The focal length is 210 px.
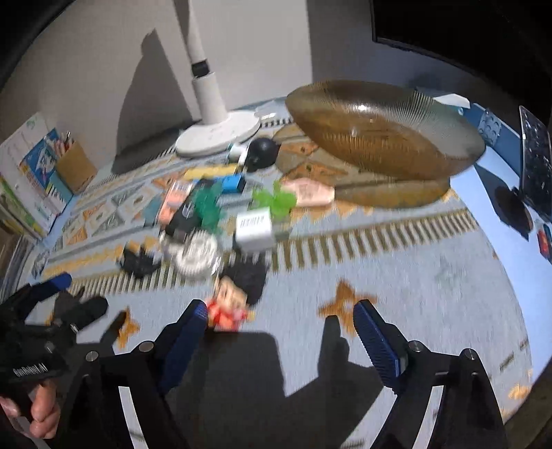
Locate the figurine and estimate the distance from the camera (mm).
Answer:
(231, 304), 134 mm

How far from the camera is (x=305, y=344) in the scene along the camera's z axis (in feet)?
0.44

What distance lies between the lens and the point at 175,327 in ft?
0.26

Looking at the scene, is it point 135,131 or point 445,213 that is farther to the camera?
point 135,131

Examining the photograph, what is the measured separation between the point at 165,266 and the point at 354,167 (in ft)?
0.78

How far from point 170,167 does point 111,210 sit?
0.412 ft

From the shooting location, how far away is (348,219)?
189 mm

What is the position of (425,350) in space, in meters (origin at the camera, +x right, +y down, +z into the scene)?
(0.058, 0.042, 0.062)

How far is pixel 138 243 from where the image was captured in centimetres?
21.3

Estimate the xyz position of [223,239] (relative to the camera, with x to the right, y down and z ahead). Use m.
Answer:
(-0.052, -0.005, 0.196)

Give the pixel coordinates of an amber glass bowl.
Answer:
(386,135)

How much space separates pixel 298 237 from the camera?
0.19 metres

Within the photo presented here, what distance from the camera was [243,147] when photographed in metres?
0.25

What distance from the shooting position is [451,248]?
15.3 centimetres

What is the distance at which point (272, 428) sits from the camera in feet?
0.33

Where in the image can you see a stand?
(536, 162)

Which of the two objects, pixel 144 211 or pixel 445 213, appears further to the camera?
pixel 144 211

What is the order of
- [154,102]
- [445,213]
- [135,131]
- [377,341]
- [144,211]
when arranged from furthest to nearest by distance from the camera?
1. [135,131]
2. [154,102]
3. [144,211]
4. [445,213]
5. [377,341]

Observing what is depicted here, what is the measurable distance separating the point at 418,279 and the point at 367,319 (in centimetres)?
9.1

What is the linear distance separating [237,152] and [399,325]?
25.4 cm
